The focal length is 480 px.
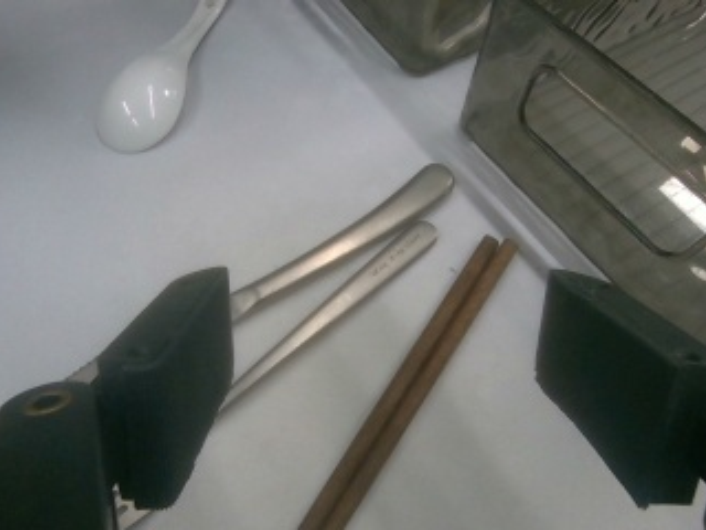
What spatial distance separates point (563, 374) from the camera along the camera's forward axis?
0.301 feet

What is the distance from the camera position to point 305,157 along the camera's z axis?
9.16 inches

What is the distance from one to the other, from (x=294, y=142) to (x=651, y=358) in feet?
0.644

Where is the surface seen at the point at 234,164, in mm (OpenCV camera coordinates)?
(-57, -48, 230)

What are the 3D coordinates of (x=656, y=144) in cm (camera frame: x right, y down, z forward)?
(9.6, -3.8, 15.4)

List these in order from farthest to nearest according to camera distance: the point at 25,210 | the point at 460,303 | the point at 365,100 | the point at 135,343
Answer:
the point at 365,100 > the point at 25,210 > the point at 460,303 > the point at 135,343

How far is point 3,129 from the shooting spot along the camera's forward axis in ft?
0.775

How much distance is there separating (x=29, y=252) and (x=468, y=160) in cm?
20.4

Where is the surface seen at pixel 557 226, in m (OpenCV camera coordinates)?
(0.090, -0.017, 0.215)

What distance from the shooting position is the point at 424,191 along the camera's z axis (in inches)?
8.64

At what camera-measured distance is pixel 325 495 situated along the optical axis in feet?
0.524

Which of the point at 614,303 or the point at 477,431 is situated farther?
the point at 477,431

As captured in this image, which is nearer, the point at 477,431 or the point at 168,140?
the point at 477,431

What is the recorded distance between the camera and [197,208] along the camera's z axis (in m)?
0.217

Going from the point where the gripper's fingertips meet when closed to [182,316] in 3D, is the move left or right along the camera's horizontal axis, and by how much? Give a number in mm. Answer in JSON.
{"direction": "left", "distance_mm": 34}

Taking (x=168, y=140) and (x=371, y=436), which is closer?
(x=371, y=436)

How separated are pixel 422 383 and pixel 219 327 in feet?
0.343

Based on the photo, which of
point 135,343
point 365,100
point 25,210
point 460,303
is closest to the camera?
point 135,343

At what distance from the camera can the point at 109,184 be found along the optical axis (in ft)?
0.729

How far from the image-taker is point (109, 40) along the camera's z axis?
0.269 m

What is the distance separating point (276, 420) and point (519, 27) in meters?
0.170

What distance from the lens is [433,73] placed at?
0.263m

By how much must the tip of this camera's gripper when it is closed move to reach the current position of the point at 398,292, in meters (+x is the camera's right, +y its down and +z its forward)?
(0.012, 0.005, 0.086)

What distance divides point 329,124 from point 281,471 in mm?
163

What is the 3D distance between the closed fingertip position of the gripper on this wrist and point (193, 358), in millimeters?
49

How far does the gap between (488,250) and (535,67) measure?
0.239ft

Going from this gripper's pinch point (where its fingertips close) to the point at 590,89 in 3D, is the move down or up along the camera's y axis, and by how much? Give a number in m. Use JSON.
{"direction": "up", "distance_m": 0.067}
